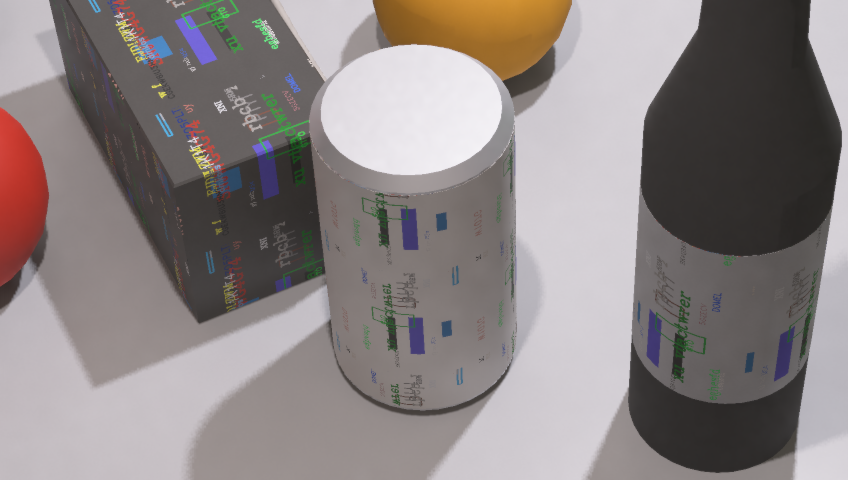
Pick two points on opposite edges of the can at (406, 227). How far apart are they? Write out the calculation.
Actual span: about 6.4 cm
Edge pixels: (321, 229), (515, 225)
Apparent span = sqrt((515 - 321)^2 + (229 - 225)^2) = 194 px
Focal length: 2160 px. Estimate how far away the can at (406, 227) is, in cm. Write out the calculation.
Depth = focal length * actual span / apparent span = 2160 * 6.4 / 194 = 71.3 cm
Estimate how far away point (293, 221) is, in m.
0.777
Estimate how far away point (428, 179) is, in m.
0.672
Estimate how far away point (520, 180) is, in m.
0.833
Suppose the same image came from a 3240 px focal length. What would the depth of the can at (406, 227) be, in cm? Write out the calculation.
Depth = focal length * actual span / apparent span = 3240 * 6.4 / 194 = 106.9 cm
